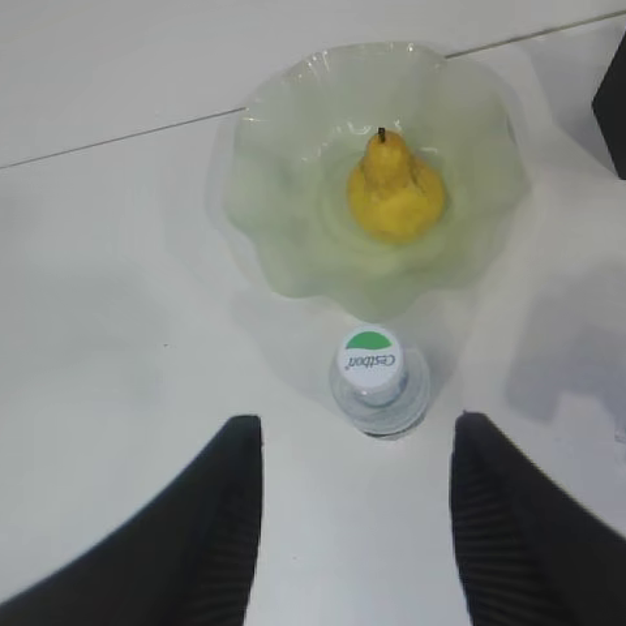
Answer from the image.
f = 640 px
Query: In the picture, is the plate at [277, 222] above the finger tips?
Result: Yes.
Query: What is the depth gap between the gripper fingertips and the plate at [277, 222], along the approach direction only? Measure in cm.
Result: 37.6 cm more.
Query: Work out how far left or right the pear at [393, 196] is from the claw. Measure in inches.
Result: For the pear at [393, 196]: 1.2 in to the right.
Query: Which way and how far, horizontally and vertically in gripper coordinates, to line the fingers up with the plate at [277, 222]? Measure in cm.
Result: In the tool frame, pointing the fingers straight at the plate at [277, 222] calls for a shift of 5.6 cm to the left and 5.4 cm down.
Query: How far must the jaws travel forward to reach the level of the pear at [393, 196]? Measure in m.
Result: It's 0.341 m.
